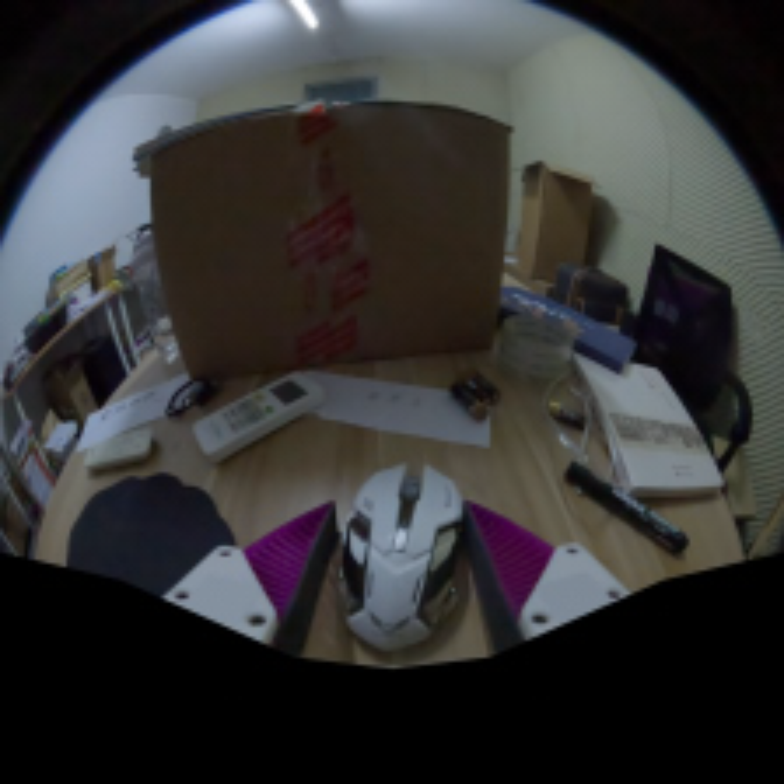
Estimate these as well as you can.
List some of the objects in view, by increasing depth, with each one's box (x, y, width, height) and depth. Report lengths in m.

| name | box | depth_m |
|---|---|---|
| white remote control | [192, 371, 134, 91] | 0.242 |
| large cardboard box | [140, 102, 368, 276] | 0.278 |
| battery | [452, 382, 38, 38] | 0.301 |
| white paper sheet | [308, 371, 182, 77] | 0.303 |
| clear plastic container | [500, 304, 78, 74] | 0.323 |
| large cardboard box | [518, 161, 74, 123] | 1.443 |

